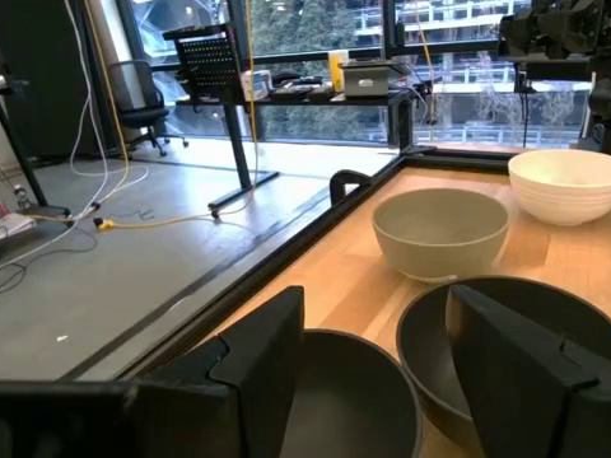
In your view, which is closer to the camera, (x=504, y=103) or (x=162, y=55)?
(x=504, y=103)

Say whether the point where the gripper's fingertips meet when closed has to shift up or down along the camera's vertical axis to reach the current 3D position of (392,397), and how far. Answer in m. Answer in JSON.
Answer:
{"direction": "down", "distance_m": 0.089}

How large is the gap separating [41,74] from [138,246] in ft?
7.617

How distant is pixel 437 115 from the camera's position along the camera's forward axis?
3175 millimetres

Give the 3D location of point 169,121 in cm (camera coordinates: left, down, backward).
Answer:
(144.9, -115.8, -457.3)

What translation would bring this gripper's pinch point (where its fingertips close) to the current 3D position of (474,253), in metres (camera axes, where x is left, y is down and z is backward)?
(-0.148, 0.005, -0.287)

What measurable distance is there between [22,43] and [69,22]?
0.461 meters

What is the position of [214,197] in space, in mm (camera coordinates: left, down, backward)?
(679, -235, -3179)

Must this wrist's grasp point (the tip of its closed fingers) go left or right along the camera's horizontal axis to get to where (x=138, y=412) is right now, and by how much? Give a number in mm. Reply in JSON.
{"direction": "left", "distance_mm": 34}

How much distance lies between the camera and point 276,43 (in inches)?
144.98

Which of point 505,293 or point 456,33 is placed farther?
point 456,33

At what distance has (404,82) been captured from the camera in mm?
2228

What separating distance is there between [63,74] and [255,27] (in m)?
1.749

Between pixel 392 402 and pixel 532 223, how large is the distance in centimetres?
40.9

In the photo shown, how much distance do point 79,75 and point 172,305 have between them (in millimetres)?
2883

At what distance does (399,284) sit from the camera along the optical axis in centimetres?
46.7

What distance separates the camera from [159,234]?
2705 millimetres

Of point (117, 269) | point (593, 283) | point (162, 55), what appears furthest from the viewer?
point (162, 55)

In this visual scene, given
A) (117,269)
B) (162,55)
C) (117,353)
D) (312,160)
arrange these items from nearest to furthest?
(117,353), (117,269), (312,160), (162,55)

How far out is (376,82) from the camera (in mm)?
2088

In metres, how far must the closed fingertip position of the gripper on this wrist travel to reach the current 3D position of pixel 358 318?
0.323

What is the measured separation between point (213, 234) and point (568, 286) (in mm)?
2358

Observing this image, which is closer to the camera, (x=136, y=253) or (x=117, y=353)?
(x=117, y=353)

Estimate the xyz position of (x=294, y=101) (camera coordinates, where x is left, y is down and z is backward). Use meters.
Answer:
(0.056, -0.706, -2.293)

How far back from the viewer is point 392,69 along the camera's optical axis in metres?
2.099

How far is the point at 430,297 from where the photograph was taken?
0.335 metres

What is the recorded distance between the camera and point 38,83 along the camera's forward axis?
12.651 feet
